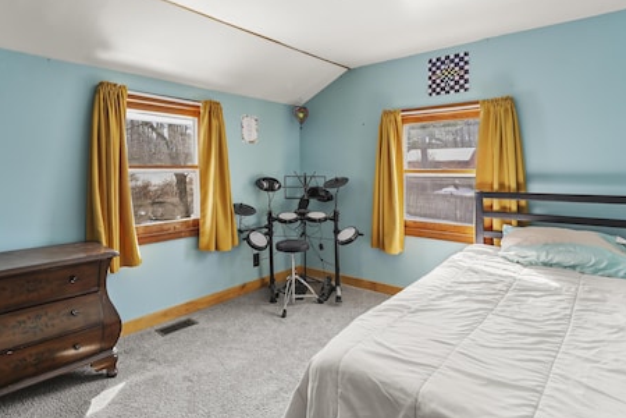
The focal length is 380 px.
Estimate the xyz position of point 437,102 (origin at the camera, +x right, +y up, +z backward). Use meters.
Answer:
(1.17, 1.03, -3.60)

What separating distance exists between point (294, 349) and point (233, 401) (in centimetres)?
74

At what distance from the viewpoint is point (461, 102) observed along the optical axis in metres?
3.46

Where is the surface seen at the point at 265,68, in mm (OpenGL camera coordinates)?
(-479, 1378, -3542)

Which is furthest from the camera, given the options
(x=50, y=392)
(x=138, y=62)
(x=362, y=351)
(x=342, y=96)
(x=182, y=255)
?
(x=342, y=96)

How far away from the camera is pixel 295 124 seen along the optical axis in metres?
4.55

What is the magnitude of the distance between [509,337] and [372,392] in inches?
25.7

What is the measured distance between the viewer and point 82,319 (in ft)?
7.60

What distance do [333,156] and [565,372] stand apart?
10.8 feet

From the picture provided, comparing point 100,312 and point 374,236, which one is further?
point 374,236

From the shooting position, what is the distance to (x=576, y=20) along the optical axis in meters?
2.91

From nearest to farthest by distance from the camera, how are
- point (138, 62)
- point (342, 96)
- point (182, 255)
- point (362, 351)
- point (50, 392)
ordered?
point (362, 351) → point (50, 392) → point (138, 62) → point (182, 255) → point (342, 96)

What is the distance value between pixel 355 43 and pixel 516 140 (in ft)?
5.21

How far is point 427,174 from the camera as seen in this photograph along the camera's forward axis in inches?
151

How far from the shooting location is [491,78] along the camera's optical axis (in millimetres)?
3303

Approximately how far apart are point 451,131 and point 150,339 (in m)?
3.23

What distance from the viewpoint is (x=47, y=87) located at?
8.07ft

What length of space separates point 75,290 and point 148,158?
1343mm

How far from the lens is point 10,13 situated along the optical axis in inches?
79.2

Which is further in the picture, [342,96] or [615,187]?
[342,96]

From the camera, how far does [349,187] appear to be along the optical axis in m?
4.29

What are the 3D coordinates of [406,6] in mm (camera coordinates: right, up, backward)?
(647, 1418, -2554)

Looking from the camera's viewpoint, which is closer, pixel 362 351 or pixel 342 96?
pixel 362 351
